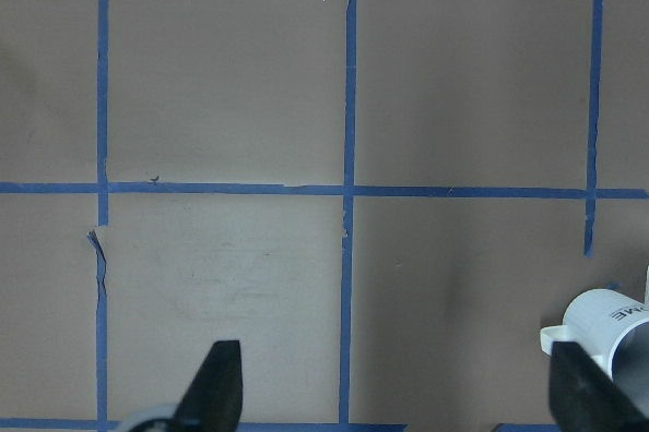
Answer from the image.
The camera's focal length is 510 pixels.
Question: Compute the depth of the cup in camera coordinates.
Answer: About 0.478 meters.

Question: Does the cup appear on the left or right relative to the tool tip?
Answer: Right.

